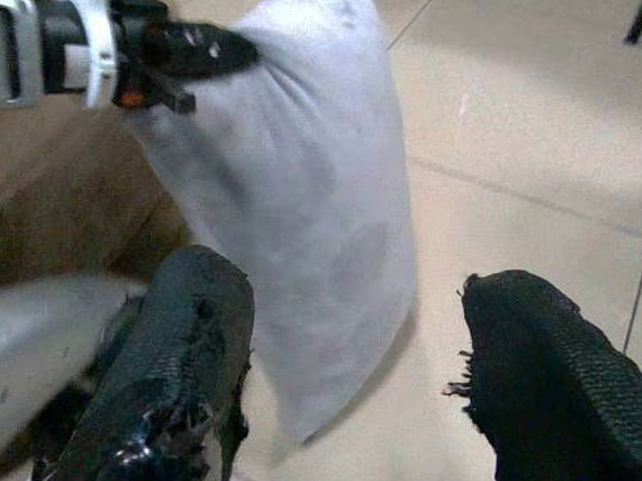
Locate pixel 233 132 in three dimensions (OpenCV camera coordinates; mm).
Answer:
(-63, -77, 382)

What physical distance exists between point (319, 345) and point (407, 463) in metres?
0.188

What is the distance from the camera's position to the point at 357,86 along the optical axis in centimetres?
43.6

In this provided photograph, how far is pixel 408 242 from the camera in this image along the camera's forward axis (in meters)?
0.561

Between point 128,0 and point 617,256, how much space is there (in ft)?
2.299

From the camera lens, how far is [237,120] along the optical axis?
1.243 ft

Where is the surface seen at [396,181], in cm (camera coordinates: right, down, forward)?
(7.2, -5.6, 50.7)

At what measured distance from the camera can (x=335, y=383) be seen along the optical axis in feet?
1.920

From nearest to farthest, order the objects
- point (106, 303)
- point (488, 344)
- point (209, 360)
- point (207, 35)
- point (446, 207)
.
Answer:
1. point (209, 360)
2. point (488, 344)
3. point (207, 35)
4. point (106, 303)
5. point (446, 207)

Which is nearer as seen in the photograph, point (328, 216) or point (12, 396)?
point (12, 396)

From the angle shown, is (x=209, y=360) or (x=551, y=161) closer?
(x=209, y=360)

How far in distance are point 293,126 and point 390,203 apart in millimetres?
143

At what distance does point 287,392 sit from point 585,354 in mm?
531

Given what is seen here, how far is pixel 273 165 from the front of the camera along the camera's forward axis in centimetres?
41.0

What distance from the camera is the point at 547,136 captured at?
878mm

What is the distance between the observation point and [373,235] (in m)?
0.498

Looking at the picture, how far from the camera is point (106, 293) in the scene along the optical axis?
0.418 metres

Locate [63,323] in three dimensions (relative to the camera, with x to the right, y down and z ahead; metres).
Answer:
(-0.180, 0.058, 0.372)

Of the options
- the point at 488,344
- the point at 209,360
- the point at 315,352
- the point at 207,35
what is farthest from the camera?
the point at 315,352

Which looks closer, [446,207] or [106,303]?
[106,303]

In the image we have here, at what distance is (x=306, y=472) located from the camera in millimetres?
605

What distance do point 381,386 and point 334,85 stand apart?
0.386m
